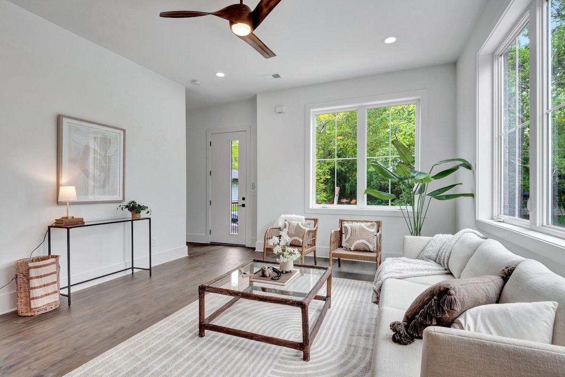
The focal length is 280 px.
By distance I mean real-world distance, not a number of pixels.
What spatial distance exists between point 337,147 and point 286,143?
884 mm

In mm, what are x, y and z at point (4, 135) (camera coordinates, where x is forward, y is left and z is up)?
(2578, 2552, 490)

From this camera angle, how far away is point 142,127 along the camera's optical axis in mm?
4012

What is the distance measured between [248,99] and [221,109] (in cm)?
69

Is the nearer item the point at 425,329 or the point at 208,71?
the point at 425,329

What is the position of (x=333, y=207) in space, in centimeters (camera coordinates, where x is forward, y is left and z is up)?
(470, -85, -32)

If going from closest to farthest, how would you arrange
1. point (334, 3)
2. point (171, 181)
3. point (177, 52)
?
point (334, 3) → point (177, 52) → point (171, 181)

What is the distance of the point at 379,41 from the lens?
3.35 metres

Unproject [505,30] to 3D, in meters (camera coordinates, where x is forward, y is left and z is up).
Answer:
(2.48, -1.97, 1.39)

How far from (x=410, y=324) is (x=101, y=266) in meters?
3.55

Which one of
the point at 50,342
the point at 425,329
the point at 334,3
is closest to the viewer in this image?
the point at 425,329

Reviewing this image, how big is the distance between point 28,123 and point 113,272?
192 centimetres

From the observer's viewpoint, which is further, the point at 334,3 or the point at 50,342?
the point at 334,3

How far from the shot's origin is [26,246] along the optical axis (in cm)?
274

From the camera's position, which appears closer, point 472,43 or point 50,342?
point 50,342

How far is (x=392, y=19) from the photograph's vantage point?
292 centimetres

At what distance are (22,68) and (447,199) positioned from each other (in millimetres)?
4677

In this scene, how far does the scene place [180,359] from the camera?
72.9 inches

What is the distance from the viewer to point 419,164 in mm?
4191

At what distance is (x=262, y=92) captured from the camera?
511 cm

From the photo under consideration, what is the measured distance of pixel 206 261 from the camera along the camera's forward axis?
441 centimetres

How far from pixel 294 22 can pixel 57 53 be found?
2.55 meters

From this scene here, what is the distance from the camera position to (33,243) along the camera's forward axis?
2.79m
